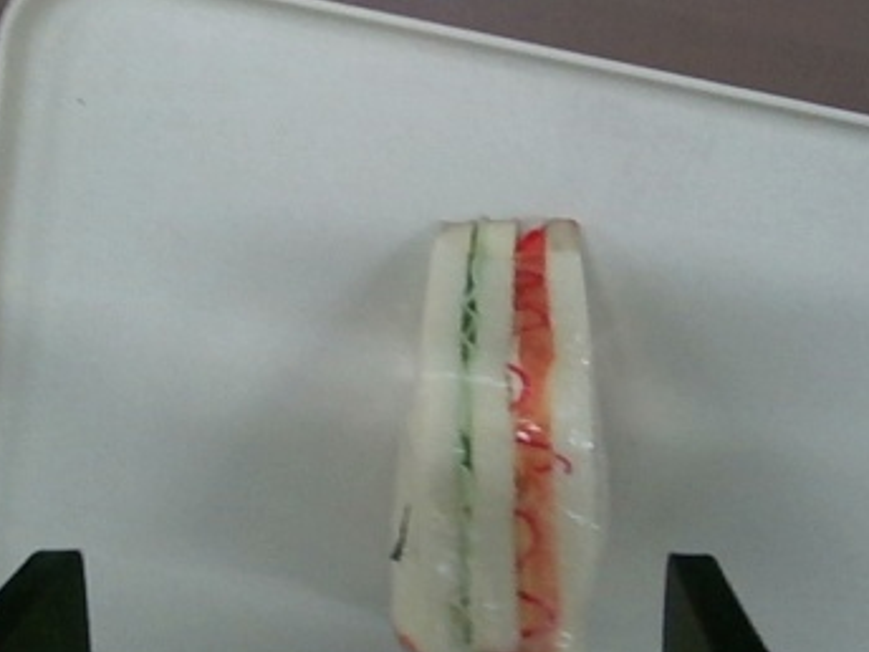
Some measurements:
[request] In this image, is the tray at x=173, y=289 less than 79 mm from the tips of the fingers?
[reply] no
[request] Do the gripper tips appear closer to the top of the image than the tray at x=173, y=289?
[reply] no
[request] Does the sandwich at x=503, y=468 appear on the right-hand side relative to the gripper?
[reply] yes
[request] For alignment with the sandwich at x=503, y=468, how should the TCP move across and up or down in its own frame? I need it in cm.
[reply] right 2.6, down 2.6
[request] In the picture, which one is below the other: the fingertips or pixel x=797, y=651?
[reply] pixel x=797, y=651
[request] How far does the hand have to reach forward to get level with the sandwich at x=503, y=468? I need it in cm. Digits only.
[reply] 10.7
